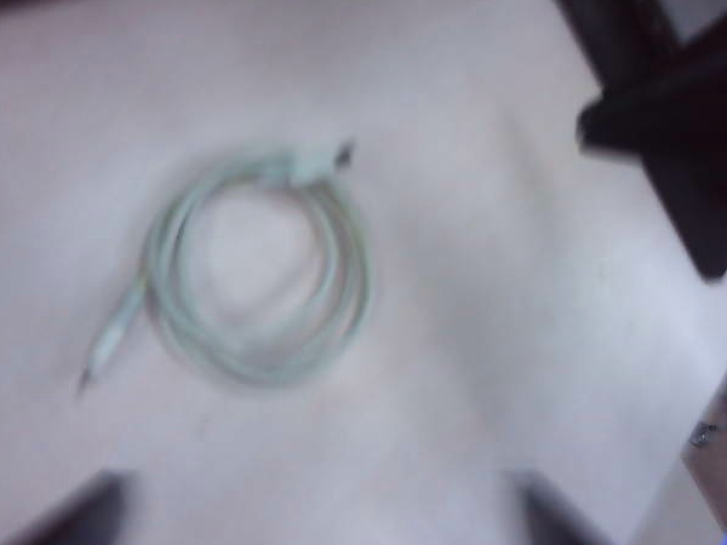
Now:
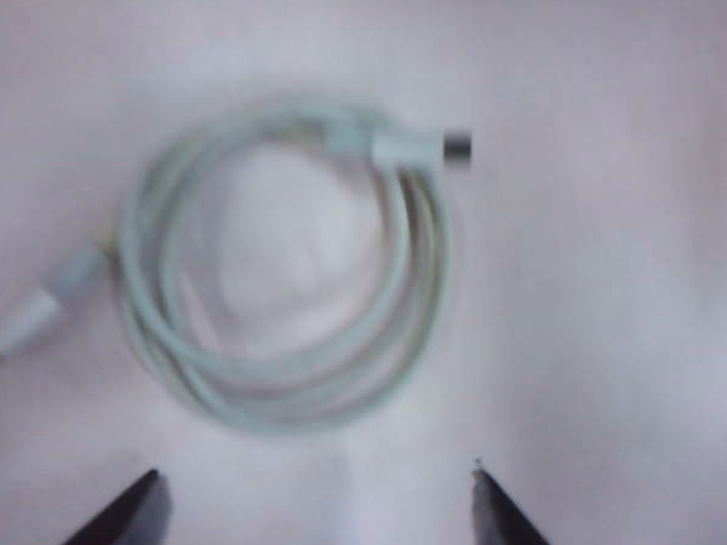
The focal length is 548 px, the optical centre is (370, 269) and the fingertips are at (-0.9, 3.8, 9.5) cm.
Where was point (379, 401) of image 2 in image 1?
[352, 336]
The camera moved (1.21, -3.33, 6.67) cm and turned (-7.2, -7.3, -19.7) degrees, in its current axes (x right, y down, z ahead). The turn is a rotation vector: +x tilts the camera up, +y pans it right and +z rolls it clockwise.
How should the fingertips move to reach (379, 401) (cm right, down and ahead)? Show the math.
In image 1: (352, 336)
Lens distortion: small
Without the rotation = (352, 336) rotated by (7.2, 7.3, 19.7) degrees = (411, 270)
Shift in y = 270 - 401 = -131 px
Pixels from centre = 270 - 269 = 1 px
Depth = (focal length * move down - pixels from centre * move ahead) / shift = (548 * (-3.33) - 1 * 6.67) / (-131) = (-1824.84 - 6.67) / (-131) = -1831.51 / (-131) = 14.0 cm
Right of the camera = (x - centre x) * depth / focal length = (379 - 370) * 14.0 / 548 = 0.2 cm
Down from the camera = (y - centre y) * depth / focal length = (401 - 269) * 14.0 / 548 = 3.4 cm
Offset = (right, down, depth) - fingertips = (0.2, 3.4, 14.0) - (-0.9, 3.8, 9.5) = (1.1, -0.4, 4.5) cm
If I closed now, would that point be between the fingertips? no
